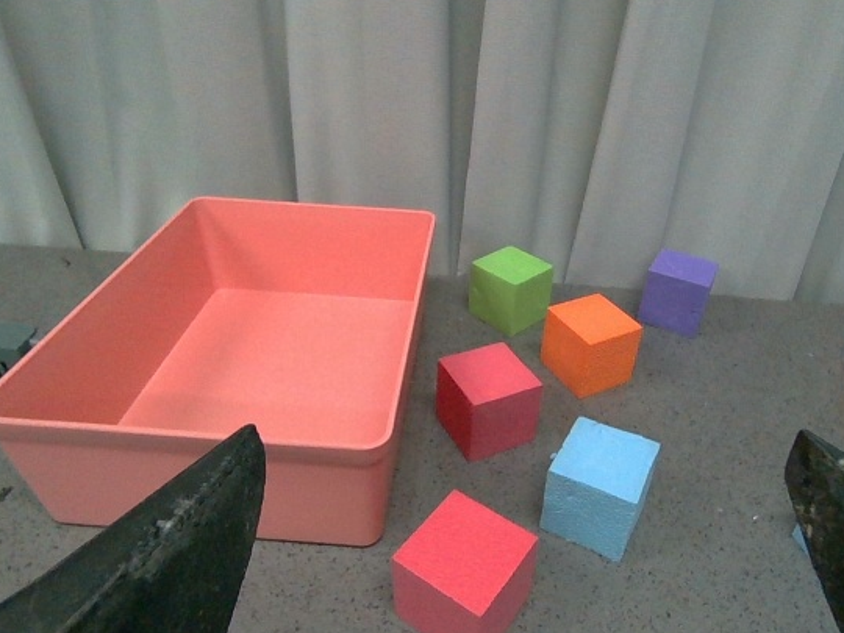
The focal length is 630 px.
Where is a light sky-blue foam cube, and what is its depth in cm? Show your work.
Position in the image: (597, 483)
Endpoints: (577, 543), (615, 429)
Apparent size = sqrt((615 - 577)^2 + (543 - 429)^2) = 120 px
True size ≈ 8.0 cm
Depth = focal length * true size / apparent size = 630 * 8.0 / 120 = 42.0 cm
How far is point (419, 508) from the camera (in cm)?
43.9
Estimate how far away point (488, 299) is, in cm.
63.3
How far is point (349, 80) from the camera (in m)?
0.614
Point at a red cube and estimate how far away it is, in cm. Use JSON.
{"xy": [461, 569], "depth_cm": 33.2}
